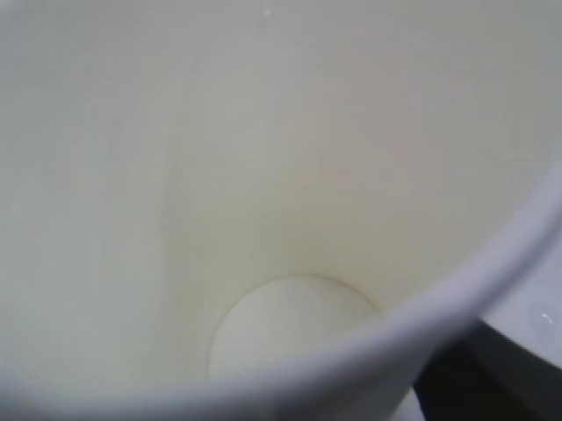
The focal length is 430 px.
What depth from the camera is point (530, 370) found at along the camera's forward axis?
69mm

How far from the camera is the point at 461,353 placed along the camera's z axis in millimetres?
79
